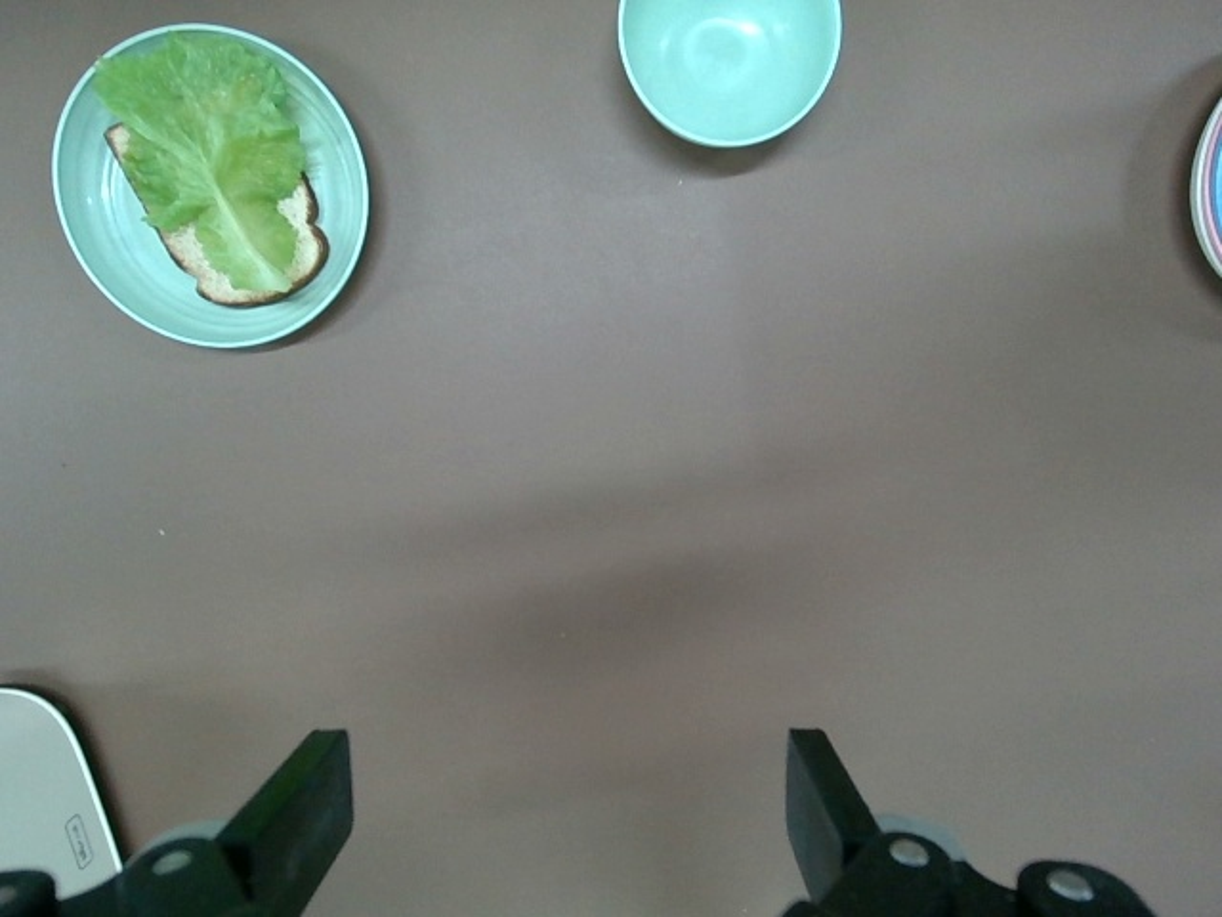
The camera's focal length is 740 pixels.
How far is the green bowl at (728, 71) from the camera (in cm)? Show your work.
Physical size: about 12.6 cm
Edge pixels: (627, 73), (831, 73)
Size in pixels = 831 - 627 = 204 px
Distance from the camera = focal length * physical size / size in pixels = 740 * 12.6 / 204 = 45.7 cm
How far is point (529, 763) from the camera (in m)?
0.57
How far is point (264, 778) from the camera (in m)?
0.57
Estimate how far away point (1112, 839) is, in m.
0.60
